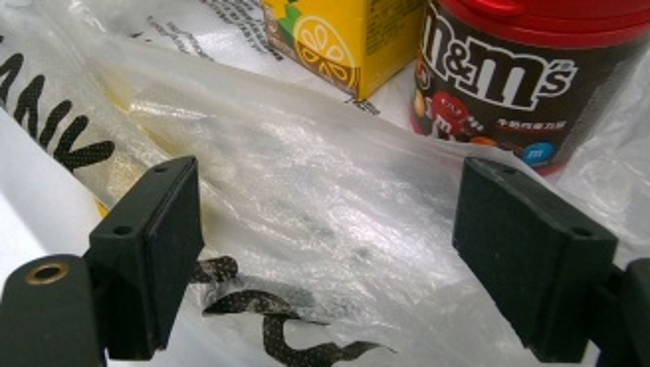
The depth of the point at (149,18) is 22 centimetres.
The depth of the point at (486,241) is 9 centimetres.
The depth of the point at (464,191) is 10 centimetres.
The depth of the point at (32,272) is 6 centimetres.
The depth of the point at (32,161) is 17 centimetres.
The depth of the point at (436,118) is 16 centimetres.
The depth of the point at (60,278) is 6 centimetres.
